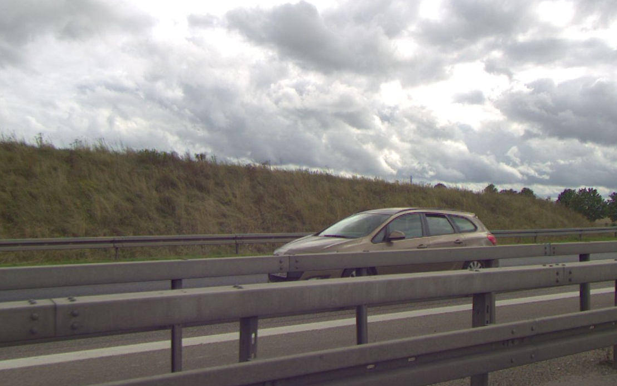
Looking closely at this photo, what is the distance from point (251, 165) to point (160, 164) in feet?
21.0

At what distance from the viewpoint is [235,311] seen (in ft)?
9.89

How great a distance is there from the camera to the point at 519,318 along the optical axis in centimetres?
738

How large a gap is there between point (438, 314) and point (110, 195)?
72.3 feet

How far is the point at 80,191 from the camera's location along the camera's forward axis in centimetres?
2626

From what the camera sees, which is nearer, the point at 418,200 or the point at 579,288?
the point at 579,288

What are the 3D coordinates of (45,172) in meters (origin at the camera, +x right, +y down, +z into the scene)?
(-13.02, -0.98, 26.45)

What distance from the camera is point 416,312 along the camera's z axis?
298 inches

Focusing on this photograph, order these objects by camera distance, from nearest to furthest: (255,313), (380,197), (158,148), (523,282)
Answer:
(255,313) → (523,282) → (158,148) → (380,197)

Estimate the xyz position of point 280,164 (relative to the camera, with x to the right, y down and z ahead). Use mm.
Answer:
(-1948, -1849, 37852)

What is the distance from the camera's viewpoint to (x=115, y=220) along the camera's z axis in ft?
83.2

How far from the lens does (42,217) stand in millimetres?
23200

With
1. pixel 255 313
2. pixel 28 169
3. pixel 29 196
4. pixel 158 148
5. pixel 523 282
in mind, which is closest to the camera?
pixel 255 313

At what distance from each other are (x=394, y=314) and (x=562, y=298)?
10.6 feet

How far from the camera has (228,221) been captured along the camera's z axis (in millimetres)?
29213

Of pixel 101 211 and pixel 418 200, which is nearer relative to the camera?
pixel 101 211

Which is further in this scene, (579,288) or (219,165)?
(219,165)

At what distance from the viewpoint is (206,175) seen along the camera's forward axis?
31.7 meters

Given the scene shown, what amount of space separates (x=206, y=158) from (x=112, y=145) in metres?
6.05

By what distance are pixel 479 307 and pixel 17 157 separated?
24780 mm

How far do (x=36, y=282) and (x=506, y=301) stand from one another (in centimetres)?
695

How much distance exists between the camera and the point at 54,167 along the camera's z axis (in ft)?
88.4

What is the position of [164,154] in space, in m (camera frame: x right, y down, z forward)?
(-8.53, -2.20, 32.12)
